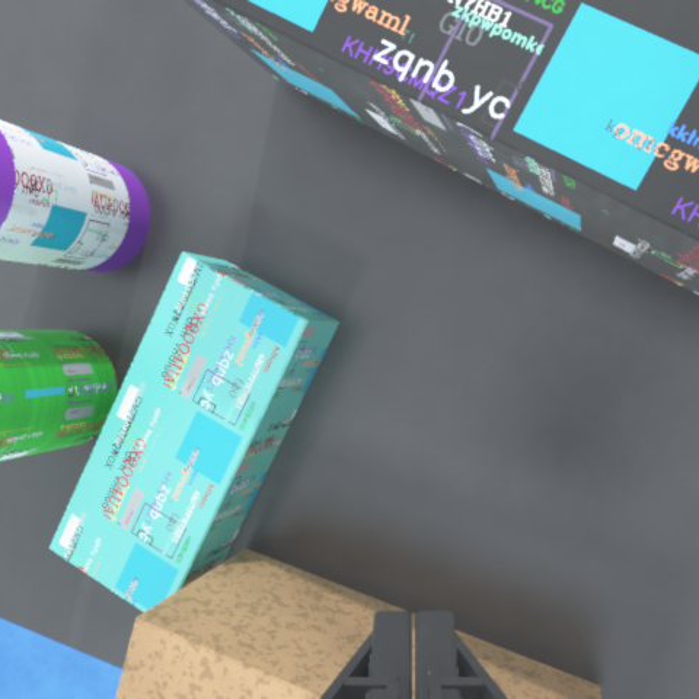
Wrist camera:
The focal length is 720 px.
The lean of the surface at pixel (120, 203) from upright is 0 deg.
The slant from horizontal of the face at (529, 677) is 90 deg.
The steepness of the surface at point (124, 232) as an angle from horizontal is 89 deg.
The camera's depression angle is 72 deg.
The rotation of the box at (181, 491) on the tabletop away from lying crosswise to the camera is 63 deg.
